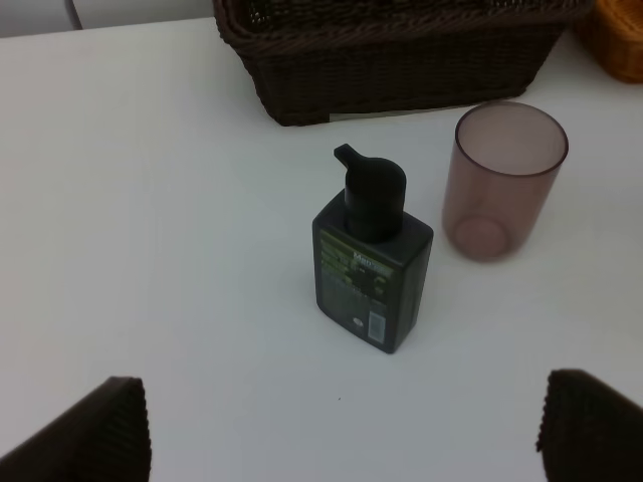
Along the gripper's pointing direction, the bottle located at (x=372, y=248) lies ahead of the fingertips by 19.5 centimetres.
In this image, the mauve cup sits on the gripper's right.
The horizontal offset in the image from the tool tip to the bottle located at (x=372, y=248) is 2.2 centimetres to the right.
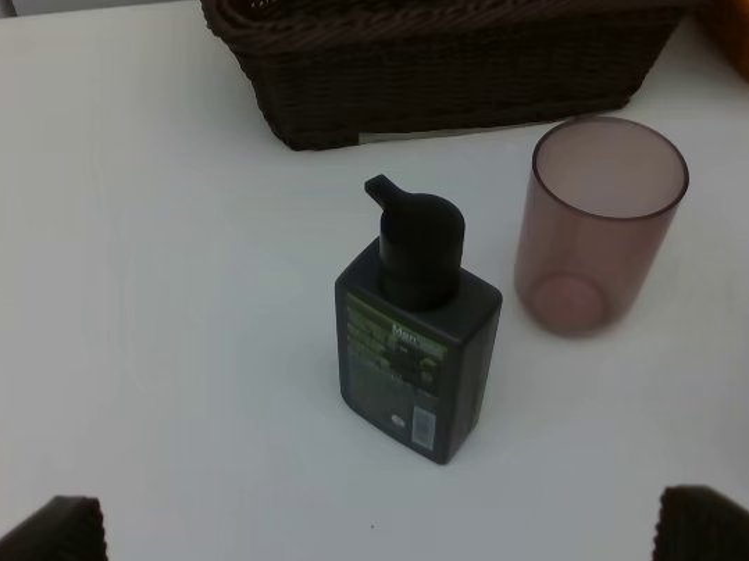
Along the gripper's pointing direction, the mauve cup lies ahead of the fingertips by 29.9 centimetres.
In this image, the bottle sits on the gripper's right.
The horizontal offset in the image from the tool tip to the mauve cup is 12.1 centimetres to the right.
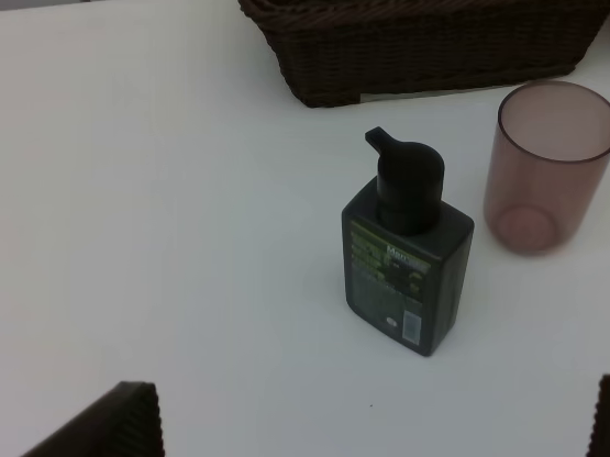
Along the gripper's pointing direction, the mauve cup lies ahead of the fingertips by 29.9 centimetres.
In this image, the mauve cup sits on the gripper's right.
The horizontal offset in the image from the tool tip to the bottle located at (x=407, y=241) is 2.2 centimetres to the right.
